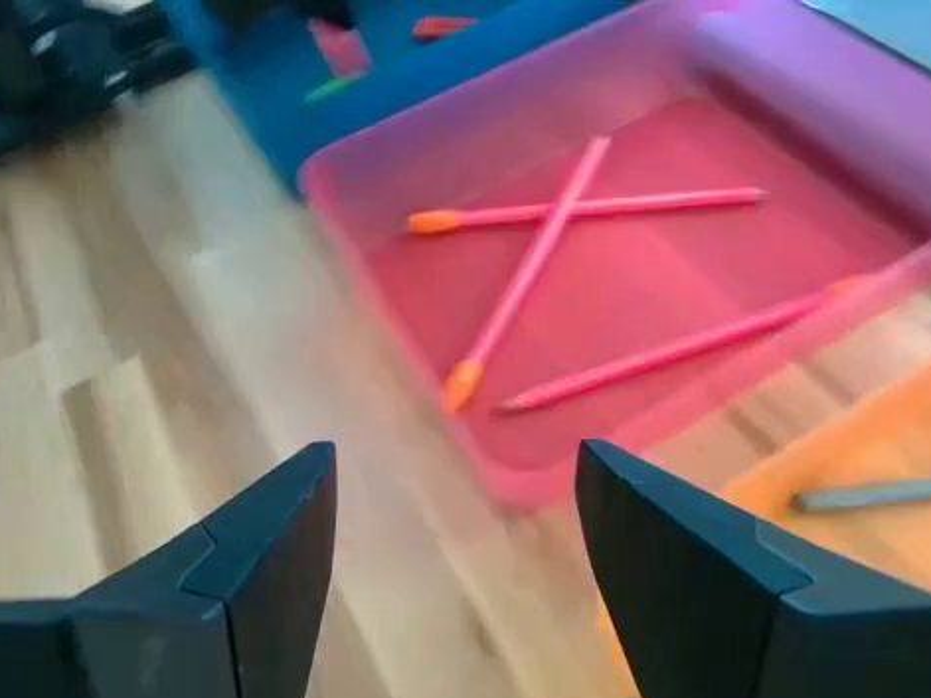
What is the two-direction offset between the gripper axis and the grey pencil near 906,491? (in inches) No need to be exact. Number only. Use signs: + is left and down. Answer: [-7, 3]
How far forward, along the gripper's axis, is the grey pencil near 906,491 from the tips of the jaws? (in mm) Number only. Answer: 117
